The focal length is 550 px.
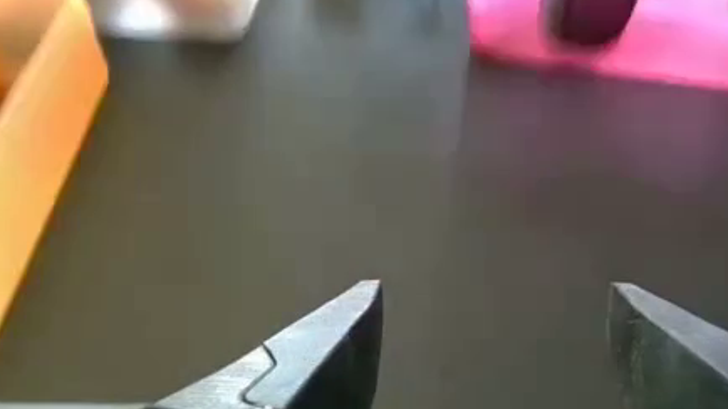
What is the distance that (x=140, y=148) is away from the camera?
391mm

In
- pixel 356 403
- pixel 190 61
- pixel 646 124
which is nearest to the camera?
pixel 356 403

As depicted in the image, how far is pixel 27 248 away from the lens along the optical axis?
34.0cm

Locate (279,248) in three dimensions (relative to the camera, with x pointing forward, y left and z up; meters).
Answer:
(0.336, 0.050, -0.027)

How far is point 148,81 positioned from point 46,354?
210 millimetres

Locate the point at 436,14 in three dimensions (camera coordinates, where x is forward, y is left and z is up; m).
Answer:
(0.464, -0.063, 0.163)

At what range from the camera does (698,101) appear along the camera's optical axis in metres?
0.389

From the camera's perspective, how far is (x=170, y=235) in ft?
1.139

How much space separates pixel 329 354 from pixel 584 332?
0.836ft

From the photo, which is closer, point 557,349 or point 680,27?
point 557,349

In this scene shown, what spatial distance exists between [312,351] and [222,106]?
359 mm

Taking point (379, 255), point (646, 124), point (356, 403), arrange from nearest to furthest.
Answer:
point (356, 403) → point (379, 255) → point (646, 124)

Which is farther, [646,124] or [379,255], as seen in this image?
[646,124]

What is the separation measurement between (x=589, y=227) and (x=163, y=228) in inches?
10.44

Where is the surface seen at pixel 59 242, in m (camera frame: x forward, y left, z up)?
(0.349, 0.181, -0.023)

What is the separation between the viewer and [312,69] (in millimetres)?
429

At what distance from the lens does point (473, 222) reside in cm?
33.8

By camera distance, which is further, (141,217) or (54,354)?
(141,217)

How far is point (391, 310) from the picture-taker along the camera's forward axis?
1.006 ft

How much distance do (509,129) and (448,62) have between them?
82 mm

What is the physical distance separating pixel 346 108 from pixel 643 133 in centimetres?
21.7

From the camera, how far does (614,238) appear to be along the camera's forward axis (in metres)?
0.323

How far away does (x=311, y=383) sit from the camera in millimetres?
70
